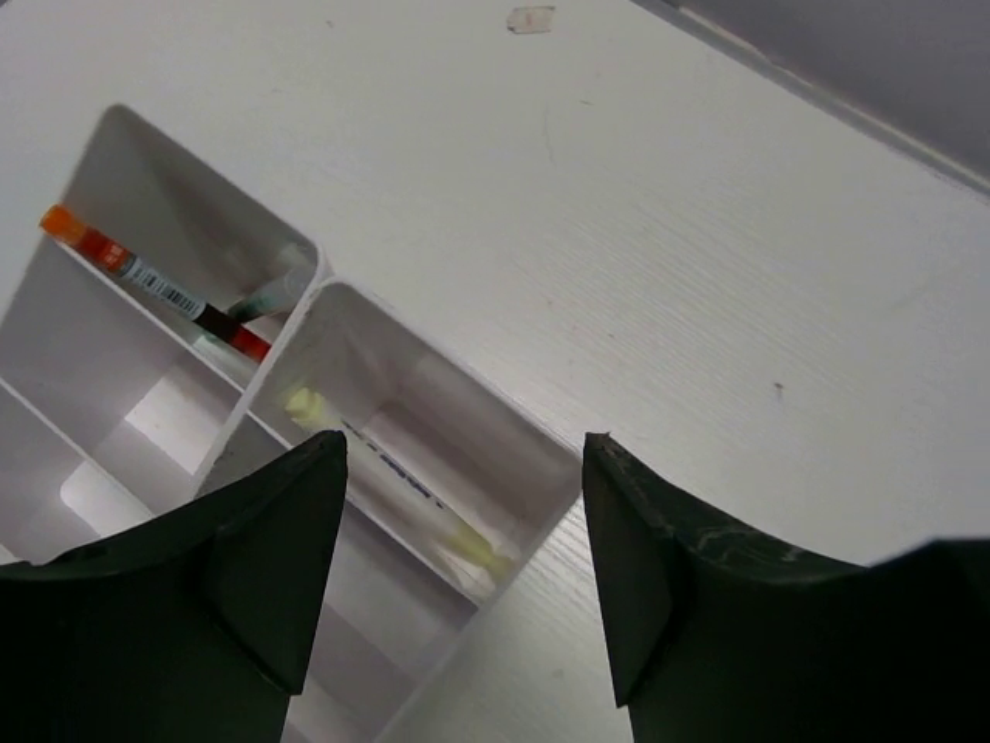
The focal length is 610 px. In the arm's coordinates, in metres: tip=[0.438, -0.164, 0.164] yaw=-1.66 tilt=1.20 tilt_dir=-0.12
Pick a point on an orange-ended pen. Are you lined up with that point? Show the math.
Orange-ended pen: pixel (157, 279)
Going straight down, the gripper lands at: (451, 506)
Gap right in the image ≈ -0.112 m
Gap up in the image ≈ 0.071 m
Image right, in the arm's axes = (cos(yaw), sin(yaw)) = (cos(-1.66), sin(-1.66)) = (-0.089, -0.996)
Image up, in the arm's axes = (-sin(yaw), cos(yaw)) = (0.996, -0.089)
Move = gap right * image right + gap up * image up = -0.112 * (-0.089, -0.996) + 0.071 * (0.996, -0.089) = (0.081, 0.105) m
Goal = tip + move = (0.438, -0.164) + (0.081, 0.105) = (0.519, -0.059) m
Length of the move = sqrt(0.081^2 + 0.105^2) = 0.133 m
Lined up (within 0.02 m)? 0.133 >= 0.02, so no
